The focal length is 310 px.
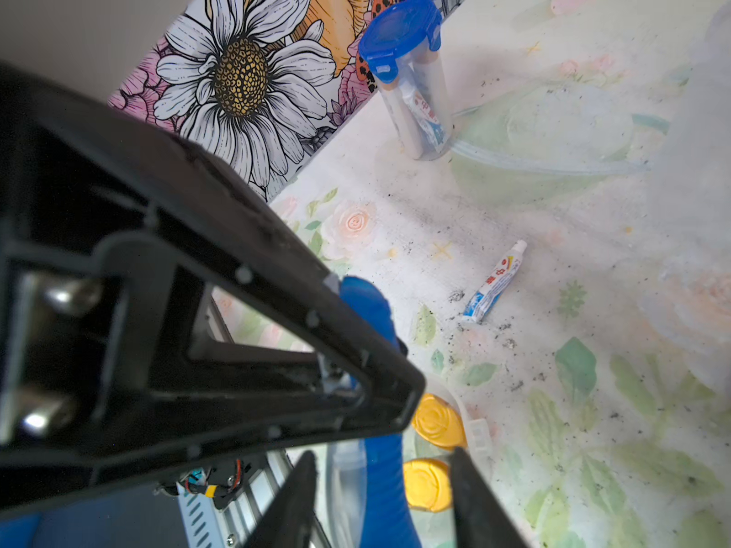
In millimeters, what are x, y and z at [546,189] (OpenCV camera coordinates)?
(201, -86, 333)

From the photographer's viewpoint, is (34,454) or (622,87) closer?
(34,454)

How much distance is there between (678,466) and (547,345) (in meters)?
0.109

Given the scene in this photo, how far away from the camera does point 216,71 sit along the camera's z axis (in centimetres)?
47.6

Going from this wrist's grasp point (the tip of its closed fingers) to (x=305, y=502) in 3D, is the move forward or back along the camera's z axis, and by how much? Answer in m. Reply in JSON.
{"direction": "back", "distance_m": 0.017}

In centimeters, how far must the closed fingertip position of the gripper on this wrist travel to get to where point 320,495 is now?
25.6

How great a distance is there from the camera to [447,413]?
6.49 inches

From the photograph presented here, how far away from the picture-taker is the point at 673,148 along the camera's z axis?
0.963 ft

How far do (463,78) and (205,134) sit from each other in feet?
1.346

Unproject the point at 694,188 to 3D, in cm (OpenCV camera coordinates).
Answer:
(30.3, -7.3, 27.0)

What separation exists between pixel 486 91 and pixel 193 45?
1.349ft

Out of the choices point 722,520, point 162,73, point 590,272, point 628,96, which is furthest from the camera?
point 162,73

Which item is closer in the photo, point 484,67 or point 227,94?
point 484,67

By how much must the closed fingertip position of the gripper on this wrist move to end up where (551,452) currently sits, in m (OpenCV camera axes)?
(0.144, 0.079, 0.140)

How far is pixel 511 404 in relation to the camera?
25.9 cm

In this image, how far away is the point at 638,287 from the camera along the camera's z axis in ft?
0.839

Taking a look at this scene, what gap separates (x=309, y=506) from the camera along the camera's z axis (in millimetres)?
80

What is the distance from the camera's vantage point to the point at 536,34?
44.4 centimetres

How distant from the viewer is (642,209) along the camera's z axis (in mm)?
281

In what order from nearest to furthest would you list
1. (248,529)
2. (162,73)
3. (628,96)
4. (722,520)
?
(722,520) < (248,529) < (628,96) < (162,73)

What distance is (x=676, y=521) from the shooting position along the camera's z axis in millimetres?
189

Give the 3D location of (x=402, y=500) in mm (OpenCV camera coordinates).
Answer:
(11, 59, 82)

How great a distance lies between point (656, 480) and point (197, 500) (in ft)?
1.420

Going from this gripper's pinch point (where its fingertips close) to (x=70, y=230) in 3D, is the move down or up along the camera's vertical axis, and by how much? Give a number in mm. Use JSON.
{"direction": "up", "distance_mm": 60}

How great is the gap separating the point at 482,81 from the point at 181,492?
63.5 cm

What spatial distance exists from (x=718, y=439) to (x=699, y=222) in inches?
6.62

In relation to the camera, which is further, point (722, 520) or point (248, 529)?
point (248, 529)
